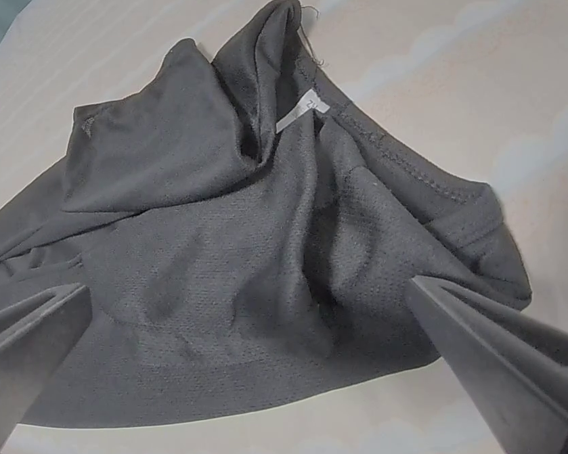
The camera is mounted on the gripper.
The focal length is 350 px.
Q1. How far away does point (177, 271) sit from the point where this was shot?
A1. 167 millimeters

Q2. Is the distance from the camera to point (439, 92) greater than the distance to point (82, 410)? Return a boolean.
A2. false

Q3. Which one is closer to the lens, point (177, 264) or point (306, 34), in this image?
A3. point (177, 264)

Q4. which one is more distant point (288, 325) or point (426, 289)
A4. point (288, 325)

